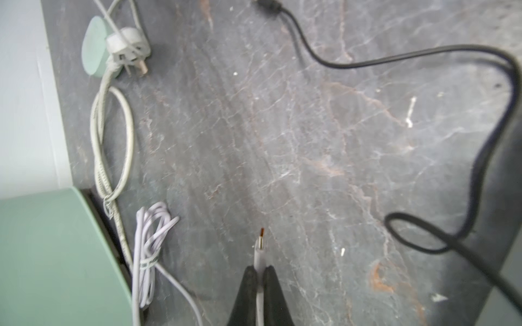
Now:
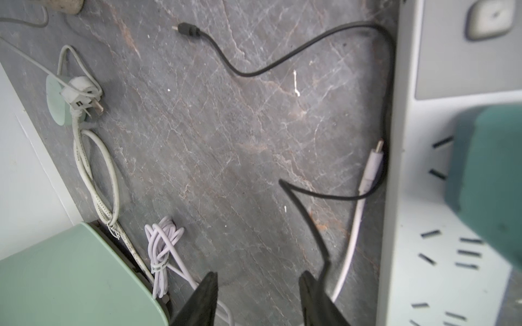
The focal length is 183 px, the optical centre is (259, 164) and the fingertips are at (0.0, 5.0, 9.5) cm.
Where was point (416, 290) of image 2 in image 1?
out of view
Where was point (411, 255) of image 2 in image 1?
out of view
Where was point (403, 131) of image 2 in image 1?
out of view
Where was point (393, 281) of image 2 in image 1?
out of view
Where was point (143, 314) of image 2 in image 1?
[112, 317]
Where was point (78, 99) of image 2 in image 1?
[123, 52]
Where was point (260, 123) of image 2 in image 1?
[343, 144]
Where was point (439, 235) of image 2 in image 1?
out of view
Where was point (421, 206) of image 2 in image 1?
out of view
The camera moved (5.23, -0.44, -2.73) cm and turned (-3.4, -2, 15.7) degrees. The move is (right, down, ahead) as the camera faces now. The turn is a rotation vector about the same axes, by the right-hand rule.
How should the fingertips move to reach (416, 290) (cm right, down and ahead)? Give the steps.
Same point in image 1: out of view, so can't triangulate
Estimated depth: about 10.0 cm
Right of the camera: about 8.6 cm
Down from the camera: about 6.5 cm
Offset = (right, down, depth) - fingertips = (8.6, 6.5, 10.0) - (0.0, 5.0, 9.5) = (8.6, 1.5, 0.5) cm
Between the fingers? no
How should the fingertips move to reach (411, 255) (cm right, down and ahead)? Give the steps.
Same point in image 1: out of view, so can't triangulate
Estimated depth: about 9.6 cm
Right of the camera: about 7.9 cm
Down from the camera: about 4.5 cm
Offset = (right, down, depth) - fingertips = (7.9, 4.5, 9.6) - (0.0, 5.0, 9.5) = (7.9, -0.5, 0.1) cm
Between the fingers? no
